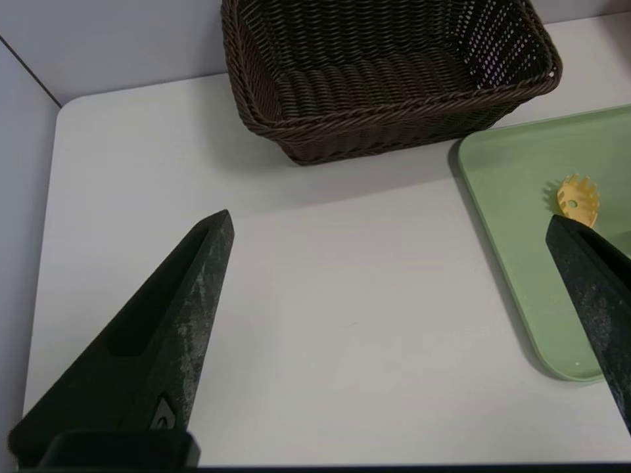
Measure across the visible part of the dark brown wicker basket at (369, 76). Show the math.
Actual size ≈ 29.0 cm
Edges: (231, 82), (557, 82)
Size in the image = 557 − 231 = 326 px
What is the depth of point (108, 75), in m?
0.488
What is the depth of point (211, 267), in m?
0.106
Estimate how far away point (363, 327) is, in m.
0.377
